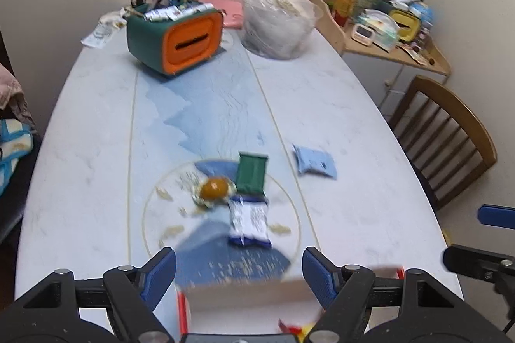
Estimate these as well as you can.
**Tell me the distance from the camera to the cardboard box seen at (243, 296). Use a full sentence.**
The camera is separated from the cardboard box seen at (243, 296) by 32.4 cm.

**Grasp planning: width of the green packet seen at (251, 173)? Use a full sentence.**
The physical width of the green packet seen at (251, 173) comes out to 5.1 cm.

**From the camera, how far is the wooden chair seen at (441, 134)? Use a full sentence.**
From the look of it, the wooden chair seen at (441, 134) is 95.1 cm from the camera.

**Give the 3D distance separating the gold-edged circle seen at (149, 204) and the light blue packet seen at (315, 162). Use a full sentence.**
From the gold-edged circle seen at (149, 204) to the light blue packet seen at (315, 162) it is 30.4 cm.

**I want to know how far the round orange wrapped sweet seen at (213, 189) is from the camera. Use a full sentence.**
The range from the camera to the round orange wrapped sweet seen at (213, 189) is 45.0 cm.

